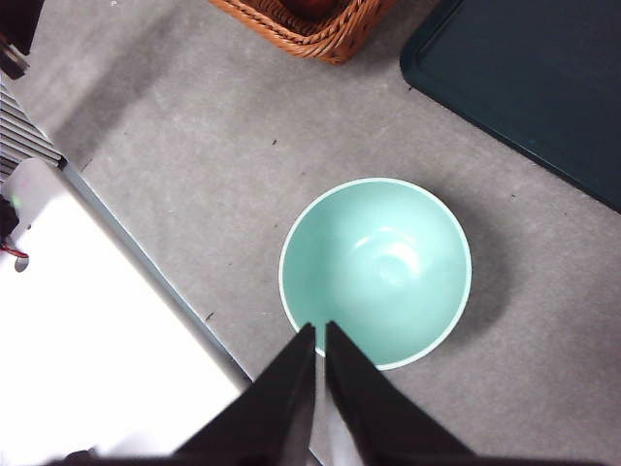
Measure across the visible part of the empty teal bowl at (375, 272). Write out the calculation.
Actual span ≈ 10.8 cm
Edge pixels: (291, 228), (464, 307)
Span in the image = √((464 − 291)² + (307 − 228)²) = 190 px
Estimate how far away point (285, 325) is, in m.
0.336
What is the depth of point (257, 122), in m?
0.394
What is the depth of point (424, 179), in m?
0.331
